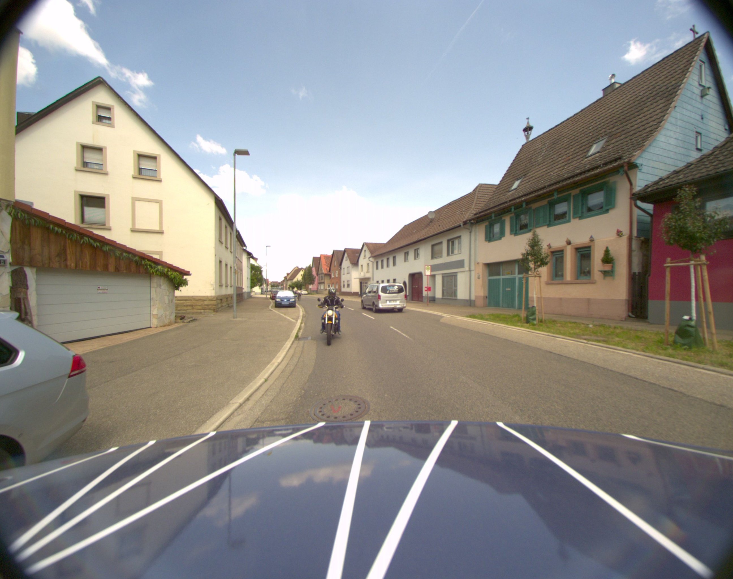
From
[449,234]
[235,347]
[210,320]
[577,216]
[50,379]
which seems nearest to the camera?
[50,379]

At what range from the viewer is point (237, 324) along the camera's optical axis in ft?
38.3

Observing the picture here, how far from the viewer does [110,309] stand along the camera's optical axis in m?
8.05

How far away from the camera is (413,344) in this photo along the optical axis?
7565 mm

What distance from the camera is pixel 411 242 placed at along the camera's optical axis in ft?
85.8

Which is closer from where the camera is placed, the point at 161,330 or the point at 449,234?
the point at 161,330

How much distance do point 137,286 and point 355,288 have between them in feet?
133

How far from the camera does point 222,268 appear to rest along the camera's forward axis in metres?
18.1

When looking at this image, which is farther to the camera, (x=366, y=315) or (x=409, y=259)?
(x=409, y=259)

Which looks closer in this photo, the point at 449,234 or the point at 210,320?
the point at 210,320

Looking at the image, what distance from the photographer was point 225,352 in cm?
676

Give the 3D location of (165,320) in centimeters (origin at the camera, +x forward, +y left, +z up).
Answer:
(994, 783, -109)

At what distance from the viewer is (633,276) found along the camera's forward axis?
9.73m

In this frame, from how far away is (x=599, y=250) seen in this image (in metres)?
10.5

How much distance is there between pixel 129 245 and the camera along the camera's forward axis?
45.6 feet

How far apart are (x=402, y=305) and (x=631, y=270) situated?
31.0 feet

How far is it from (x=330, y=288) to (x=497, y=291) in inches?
2335

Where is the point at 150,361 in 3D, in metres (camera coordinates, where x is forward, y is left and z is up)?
(5.86, 4.95, -1.57)

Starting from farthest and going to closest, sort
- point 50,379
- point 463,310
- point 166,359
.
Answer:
point 463,310
point 166,359
point 50,379

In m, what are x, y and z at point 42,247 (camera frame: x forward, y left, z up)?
(6.11, 7.72, 1.06)

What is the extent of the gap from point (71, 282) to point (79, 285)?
0.72 ft

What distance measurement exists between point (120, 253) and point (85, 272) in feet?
3.62

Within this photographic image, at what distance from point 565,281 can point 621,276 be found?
2.08 m
